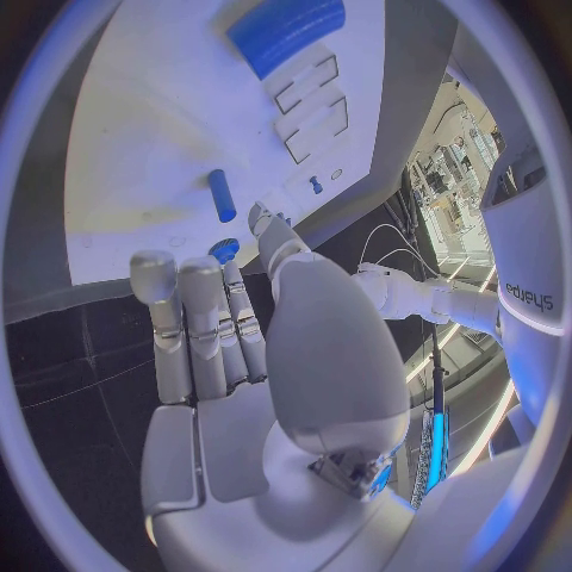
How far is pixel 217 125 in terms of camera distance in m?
0.097

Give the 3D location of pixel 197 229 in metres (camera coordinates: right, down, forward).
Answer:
(-0.115, -0.062, 0.199)

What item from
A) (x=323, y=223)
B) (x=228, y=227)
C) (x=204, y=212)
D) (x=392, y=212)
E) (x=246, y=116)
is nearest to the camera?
(x=246, y=116)

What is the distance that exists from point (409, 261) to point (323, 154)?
0.706 meters

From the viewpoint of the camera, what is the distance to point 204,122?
0.292 feet

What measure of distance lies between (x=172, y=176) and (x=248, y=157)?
7.5 centimetres

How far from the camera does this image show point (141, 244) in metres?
0.154

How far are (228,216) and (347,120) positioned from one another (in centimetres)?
14.0

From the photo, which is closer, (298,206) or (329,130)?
(329,130)

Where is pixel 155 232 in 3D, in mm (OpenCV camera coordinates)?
(-150, -50, 155)

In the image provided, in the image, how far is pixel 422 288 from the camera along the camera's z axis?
372 mm

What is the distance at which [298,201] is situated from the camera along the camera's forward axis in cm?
26.5

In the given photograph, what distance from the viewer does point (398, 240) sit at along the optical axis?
63.5 centimetres

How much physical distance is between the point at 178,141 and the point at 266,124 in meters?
0.076

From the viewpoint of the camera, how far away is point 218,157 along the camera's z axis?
125mm

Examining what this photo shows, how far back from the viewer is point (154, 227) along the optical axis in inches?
5.75

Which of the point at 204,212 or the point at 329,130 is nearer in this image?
the point at 329,130

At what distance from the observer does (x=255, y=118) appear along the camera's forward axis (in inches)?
4.20

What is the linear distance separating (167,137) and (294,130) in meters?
0.105

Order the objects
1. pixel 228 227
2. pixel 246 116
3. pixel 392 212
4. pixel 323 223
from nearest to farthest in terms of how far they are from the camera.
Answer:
pixel 246 116 < pixel 228 227 < pixel 323 223 < pixel 392 212

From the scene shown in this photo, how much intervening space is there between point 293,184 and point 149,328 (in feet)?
2.668

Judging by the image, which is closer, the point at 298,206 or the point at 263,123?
the point at 263,123

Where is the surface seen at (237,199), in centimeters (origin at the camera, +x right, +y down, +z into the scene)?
(-5.5, -8.8, 19.1)
